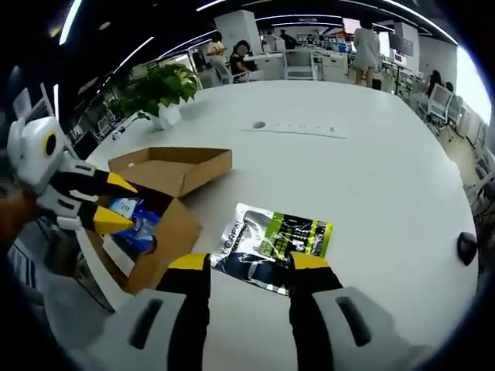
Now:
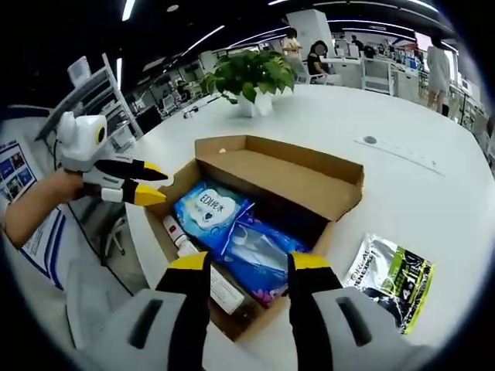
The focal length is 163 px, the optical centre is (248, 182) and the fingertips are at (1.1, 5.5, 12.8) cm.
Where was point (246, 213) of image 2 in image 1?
[139, 207]
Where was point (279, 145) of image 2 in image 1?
[172, 150]
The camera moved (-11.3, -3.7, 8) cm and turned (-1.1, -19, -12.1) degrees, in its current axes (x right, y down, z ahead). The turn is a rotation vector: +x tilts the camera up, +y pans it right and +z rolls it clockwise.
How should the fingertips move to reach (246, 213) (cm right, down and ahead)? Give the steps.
Match in image 1: (139, 207)
Lens distortion: too large to triangulate
Depth by eye ≈ 23.1 cm
Right of the camera = (x - centre x) * depth / focal length = (246 - 248) * 23.1 / 163 = -0.3 cm
Down from the camera = (y - centre y) * depth / focal length = (213 - 182) * 23.1 / 163 = 4.4 cm
Offset = (right, down, depth) - fingertips = (-0.3, 4.4, 23.1) - (1.1, 5.5, 12.8) = (-1.4, -1.1, 10.3) cm
If I closed now, would that point be between the fingertips? no
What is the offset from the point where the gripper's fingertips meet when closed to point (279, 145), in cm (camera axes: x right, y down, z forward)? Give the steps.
Match in image 1: (172, 150)
Lens distortion: too large to triangulate
Depth by eye ≈ 35.0 cm
Right of the camera ≈ 6.9 cm
Down from the camera ≈ -8.2 cm
Offset = (right, down, depth) - fingertips = (6.9, -8.2, 35.0) - (1.1, 5.5, 12.8) = (5.8, -13.7, 22.2) cm
If I closed now, would that point be between the fingertips? no
